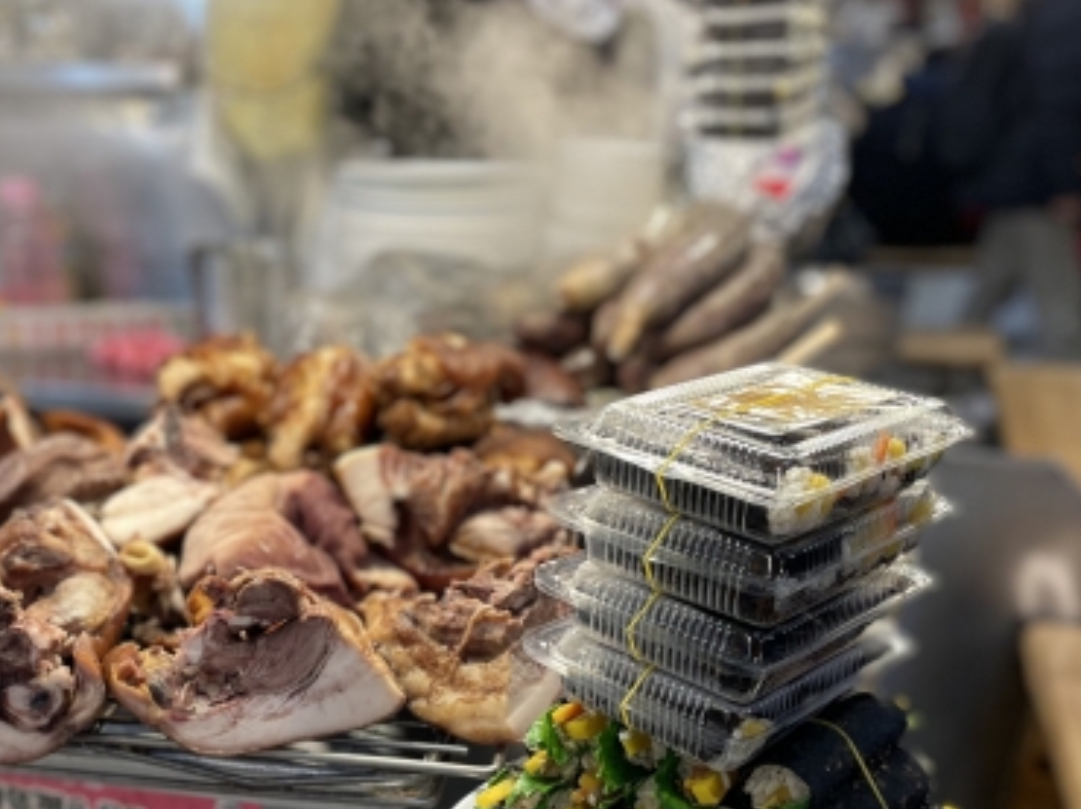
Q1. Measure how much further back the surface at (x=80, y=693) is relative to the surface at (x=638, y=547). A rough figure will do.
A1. Roughly 5 inches

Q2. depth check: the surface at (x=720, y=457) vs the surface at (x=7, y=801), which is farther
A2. The surface at (x=7, y=801)

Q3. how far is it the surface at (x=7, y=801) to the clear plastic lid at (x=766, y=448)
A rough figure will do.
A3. Roughly 23 inches

